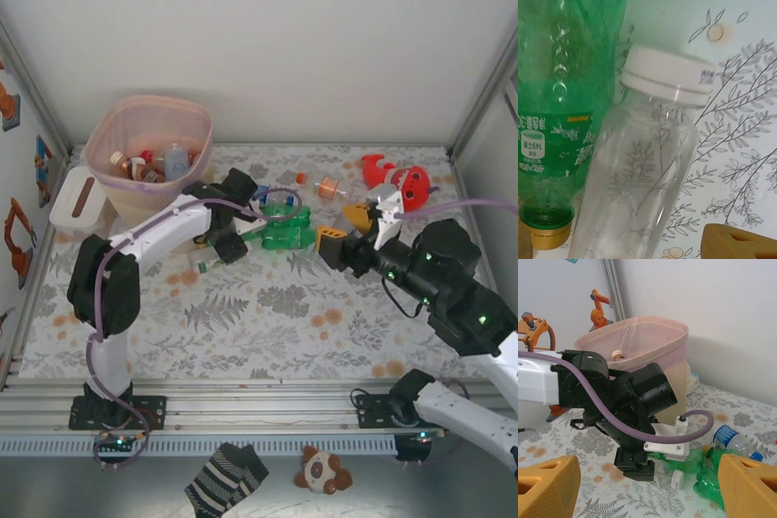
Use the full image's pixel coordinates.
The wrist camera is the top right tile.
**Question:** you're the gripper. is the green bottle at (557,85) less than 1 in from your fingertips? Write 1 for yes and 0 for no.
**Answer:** 0

